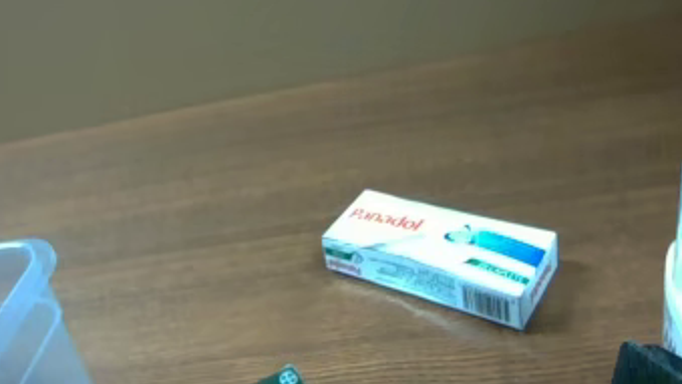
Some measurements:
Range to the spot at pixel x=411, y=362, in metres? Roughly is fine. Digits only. 0.33
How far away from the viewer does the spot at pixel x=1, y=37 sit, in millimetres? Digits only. 589
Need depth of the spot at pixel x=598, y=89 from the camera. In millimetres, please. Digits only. 513
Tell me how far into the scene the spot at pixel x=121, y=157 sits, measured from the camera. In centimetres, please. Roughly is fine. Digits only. 58
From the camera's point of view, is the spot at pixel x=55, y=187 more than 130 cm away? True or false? false
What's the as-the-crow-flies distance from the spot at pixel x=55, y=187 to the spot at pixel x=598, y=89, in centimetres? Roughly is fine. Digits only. 46
